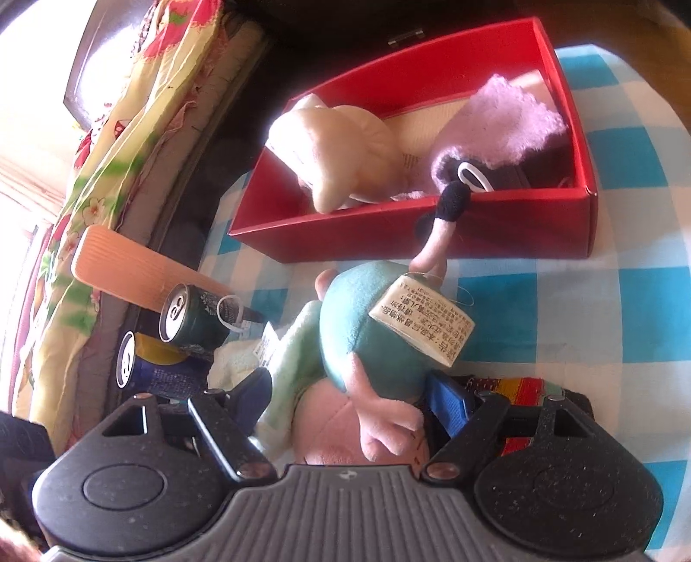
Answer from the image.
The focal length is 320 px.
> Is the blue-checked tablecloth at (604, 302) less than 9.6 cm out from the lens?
No.
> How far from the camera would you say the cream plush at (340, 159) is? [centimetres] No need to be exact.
17 cm.
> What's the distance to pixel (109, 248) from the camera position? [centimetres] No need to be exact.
23 cm.
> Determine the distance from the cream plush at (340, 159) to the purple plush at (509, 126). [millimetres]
100 mm.
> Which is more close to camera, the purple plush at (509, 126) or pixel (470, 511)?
Pixel (470, 511).
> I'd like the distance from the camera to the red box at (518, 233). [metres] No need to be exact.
0.15 m.
